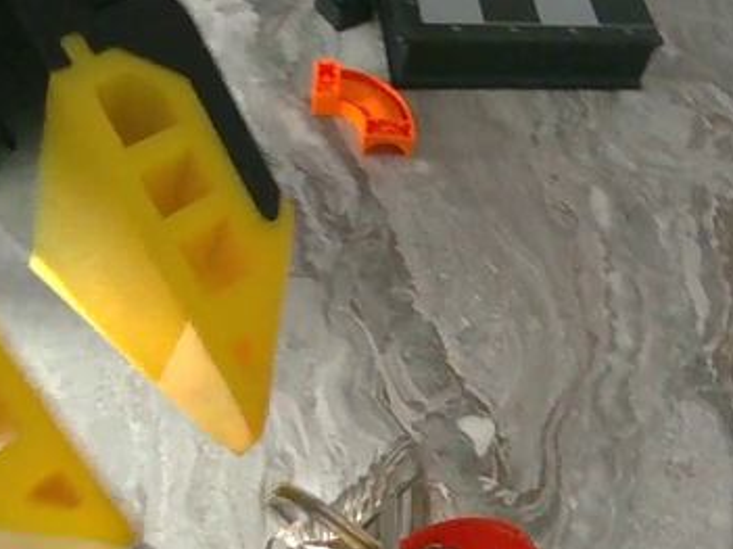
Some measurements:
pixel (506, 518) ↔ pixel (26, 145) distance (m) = 0.314
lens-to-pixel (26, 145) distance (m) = 0.136
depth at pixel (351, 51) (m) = 0.568
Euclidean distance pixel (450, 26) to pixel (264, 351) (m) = 0.442
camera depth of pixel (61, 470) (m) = 0.108
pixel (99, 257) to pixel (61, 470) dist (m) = 0.041
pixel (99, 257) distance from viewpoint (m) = 0.136
